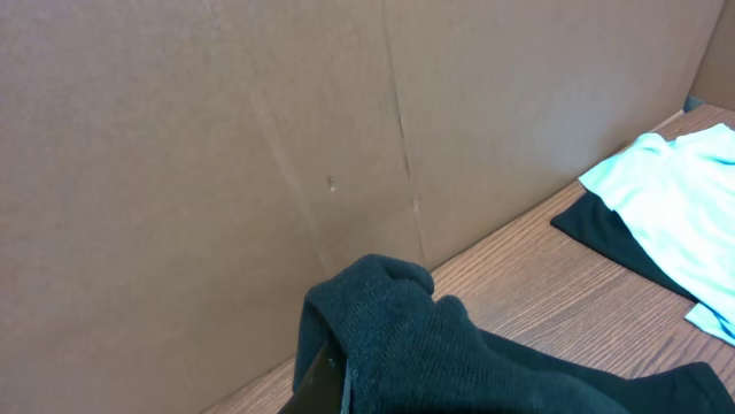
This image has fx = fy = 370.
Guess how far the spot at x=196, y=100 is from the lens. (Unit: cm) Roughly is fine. About 28 cm from the camera.
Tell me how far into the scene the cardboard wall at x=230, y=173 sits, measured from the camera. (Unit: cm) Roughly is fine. I'd say 33 cm.
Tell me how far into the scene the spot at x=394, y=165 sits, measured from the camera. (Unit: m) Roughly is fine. 0.43 m or so.
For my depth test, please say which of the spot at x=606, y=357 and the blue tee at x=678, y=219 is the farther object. The blue tee at x=678, y=219 is farther.
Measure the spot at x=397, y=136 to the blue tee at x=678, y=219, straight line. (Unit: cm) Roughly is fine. It's about 45 cm.
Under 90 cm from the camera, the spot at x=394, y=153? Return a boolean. True
